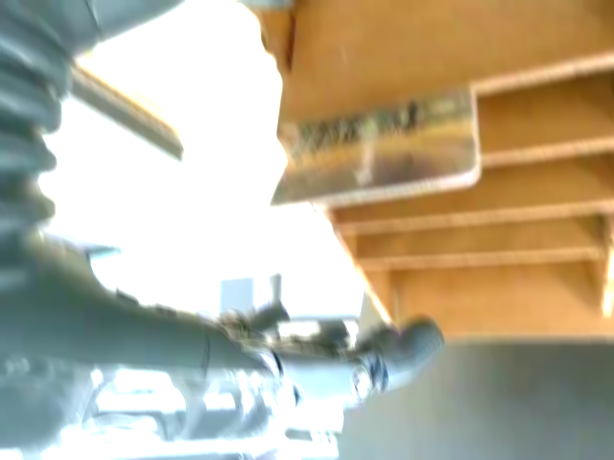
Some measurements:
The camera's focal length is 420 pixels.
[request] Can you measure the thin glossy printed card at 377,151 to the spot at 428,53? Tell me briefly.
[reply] Approximately 37 millimeters.
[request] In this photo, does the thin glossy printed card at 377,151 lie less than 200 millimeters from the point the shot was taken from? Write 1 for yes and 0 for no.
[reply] 1
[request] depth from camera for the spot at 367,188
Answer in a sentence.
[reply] It's 101 millimeters away.
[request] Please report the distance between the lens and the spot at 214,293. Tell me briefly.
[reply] About 1595 millimeters from the camera.
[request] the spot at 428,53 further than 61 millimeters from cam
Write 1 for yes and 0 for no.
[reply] 1
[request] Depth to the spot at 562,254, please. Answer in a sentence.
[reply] The depth is 158 millimeters.
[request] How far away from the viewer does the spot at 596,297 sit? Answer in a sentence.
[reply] I'd say 186 millimeters.
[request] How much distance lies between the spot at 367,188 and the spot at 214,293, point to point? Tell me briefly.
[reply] Looks like 1557 millimeters.
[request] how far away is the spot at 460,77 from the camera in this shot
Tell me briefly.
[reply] About 113 millimeters from the camera.
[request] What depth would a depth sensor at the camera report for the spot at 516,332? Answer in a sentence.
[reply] It's 197 millimeters away.
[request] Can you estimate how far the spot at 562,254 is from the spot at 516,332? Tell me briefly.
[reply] Around 57 millimeters, point to point.
